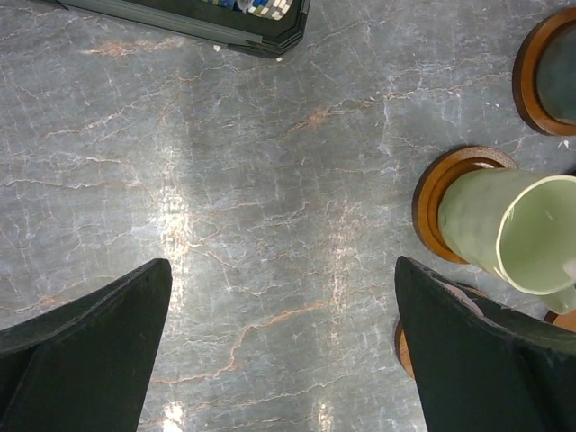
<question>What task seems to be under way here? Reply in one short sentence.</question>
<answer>It looks like cups are being placed on or picked up from coasters.</answer>
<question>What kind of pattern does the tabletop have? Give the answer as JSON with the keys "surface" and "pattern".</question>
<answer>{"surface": "tabletop", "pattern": "marble-like veins"}</answer>
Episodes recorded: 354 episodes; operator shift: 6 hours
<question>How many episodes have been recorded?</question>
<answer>354 episodes</answer>
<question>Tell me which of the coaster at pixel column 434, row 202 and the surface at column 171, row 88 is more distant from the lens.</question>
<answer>The more distant is the coaster at pixel column 434, row 202.</answer>
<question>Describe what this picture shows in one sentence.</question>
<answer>A gripper's two dark fingers hang over a grey marble-look surface, with a pale green cup and round brown wooden coasters on the right and part of a dark tray at the top left.</answer>
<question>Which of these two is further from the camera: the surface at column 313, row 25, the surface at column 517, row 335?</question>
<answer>the surface at column 313, row 25</answer>
